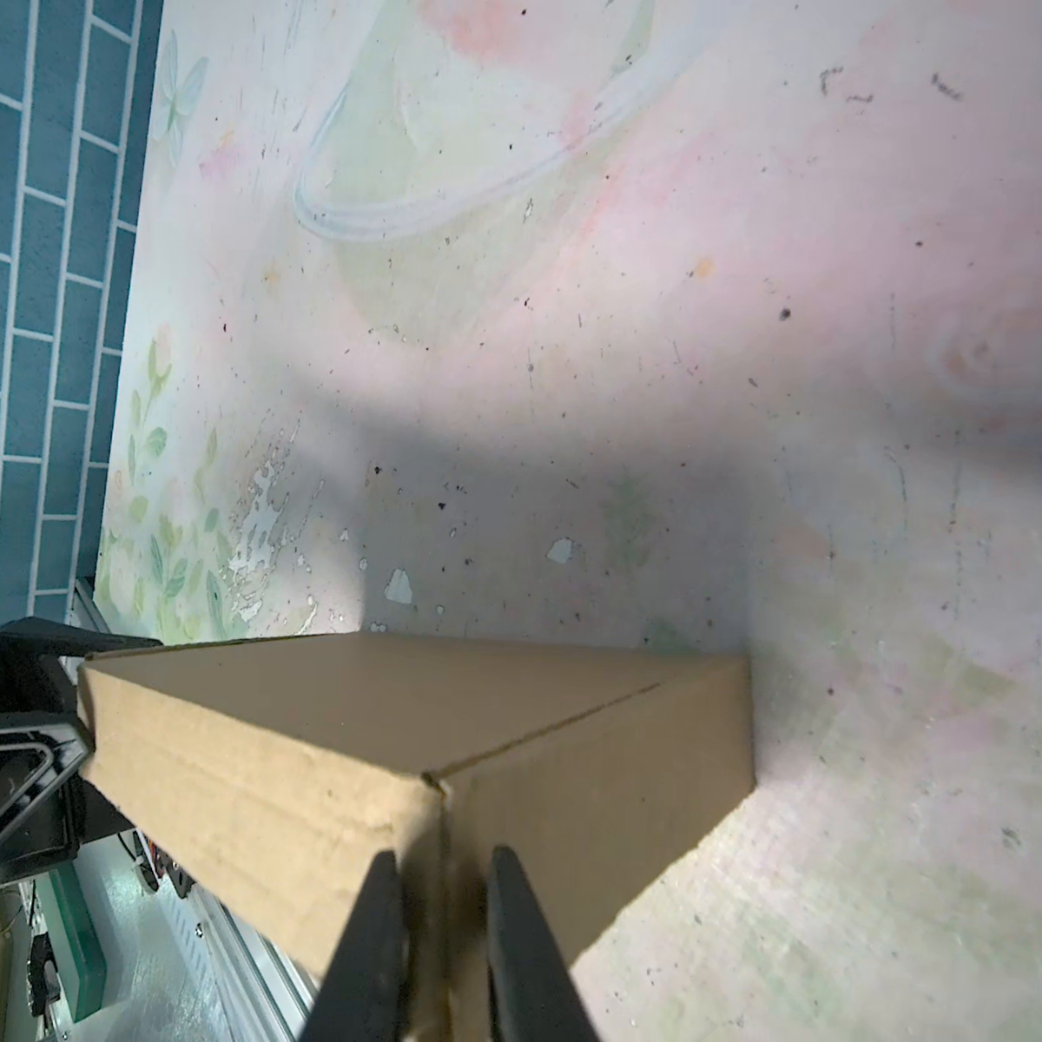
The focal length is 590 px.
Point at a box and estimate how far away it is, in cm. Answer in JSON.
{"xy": [298, 754], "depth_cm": 10.9}
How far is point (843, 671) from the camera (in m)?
0.173
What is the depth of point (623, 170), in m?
0.221
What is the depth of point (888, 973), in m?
0.165
